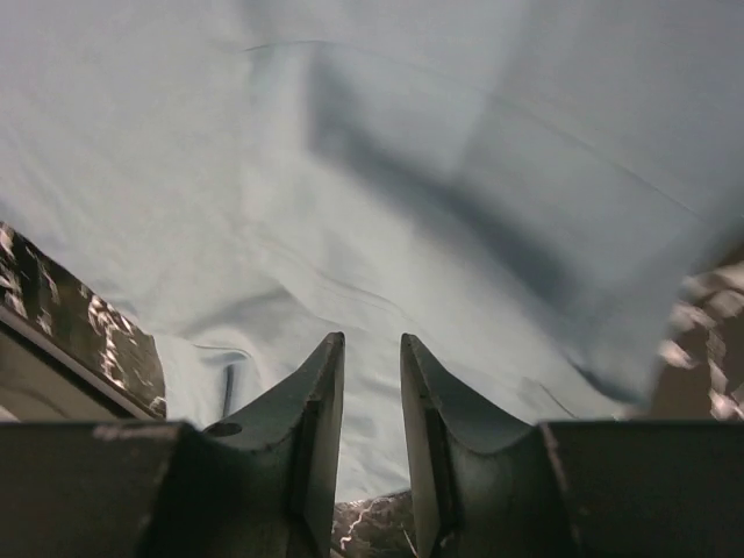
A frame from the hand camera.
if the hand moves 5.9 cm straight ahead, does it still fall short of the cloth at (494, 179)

yes

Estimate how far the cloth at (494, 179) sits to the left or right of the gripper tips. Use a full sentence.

The side offset from the fingertips to the cloth at (494, 179) works out to 5.8 cm right.

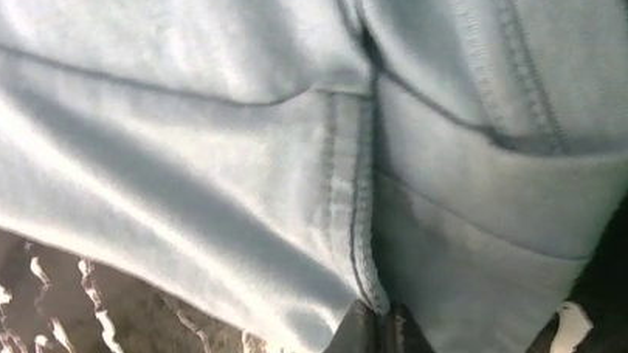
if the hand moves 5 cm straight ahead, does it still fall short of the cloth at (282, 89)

no

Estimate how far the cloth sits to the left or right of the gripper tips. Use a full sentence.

The side offset from the fingertips to the cloth works out to 2.2 cm left.

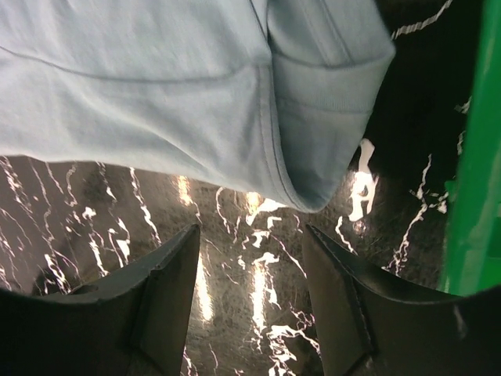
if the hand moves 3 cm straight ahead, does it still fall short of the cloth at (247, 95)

yes

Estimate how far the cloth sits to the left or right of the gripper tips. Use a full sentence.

The side offset from the fingertips to the cloth works out to 0.1 cm left.

